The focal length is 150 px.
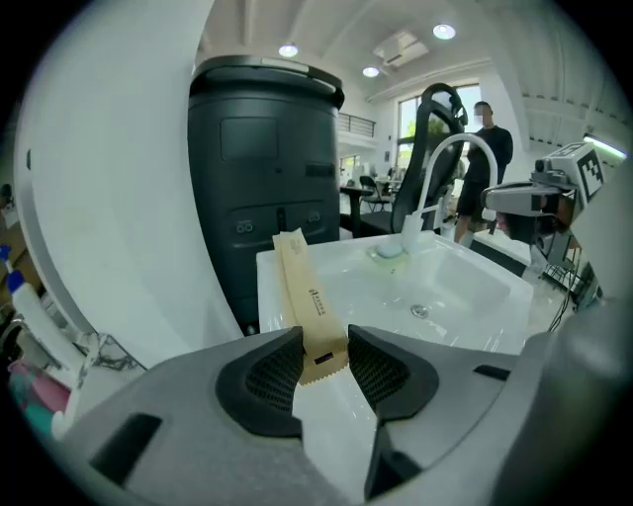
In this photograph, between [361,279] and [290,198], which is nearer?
[361,279]

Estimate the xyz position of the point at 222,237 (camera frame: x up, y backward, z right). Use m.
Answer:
(0.048, -0.394, -0.292)

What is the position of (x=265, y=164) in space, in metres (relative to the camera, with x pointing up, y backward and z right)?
(0.251, -0.369, -0.155)

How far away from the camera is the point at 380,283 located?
0.415 meters

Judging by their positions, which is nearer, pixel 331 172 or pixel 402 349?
pixel 402 349

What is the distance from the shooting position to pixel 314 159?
0.436 m

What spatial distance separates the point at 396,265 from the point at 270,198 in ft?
1.373

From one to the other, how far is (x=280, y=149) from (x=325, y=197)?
220 mm

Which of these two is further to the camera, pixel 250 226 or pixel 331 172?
pixel 331 172

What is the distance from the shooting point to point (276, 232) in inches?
18.49

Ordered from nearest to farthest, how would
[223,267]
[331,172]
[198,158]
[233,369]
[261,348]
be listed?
1. [233,369]
2. [261,348]
3. [198,158]
4. [223,267]
5. [331,172]

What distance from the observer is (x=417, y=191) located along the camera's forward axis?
0.542m

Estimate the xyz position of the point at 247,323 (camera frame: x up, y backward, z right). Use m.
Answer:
(-0.286, -0.543, -0.299)

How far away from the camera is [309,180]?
456mm

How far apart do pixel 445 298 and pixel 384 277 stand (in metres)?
0.306

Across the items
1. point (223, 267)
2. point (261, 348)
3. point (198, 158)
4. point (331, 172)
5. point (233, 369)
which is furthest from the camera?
point (331, 172)

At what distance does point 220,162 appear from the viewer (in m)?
0.312

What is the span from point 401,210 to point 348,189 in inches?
10.42

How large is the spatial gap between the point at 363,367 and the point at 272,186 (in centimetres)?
45.4

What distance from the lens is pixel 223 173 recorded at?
0.328 m

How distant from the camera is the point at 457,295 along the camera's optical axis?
43.0 cm

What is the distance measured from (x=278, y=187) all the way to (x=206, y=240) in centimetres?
26.8

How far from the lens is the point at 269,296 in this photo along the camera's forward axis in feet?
0.798
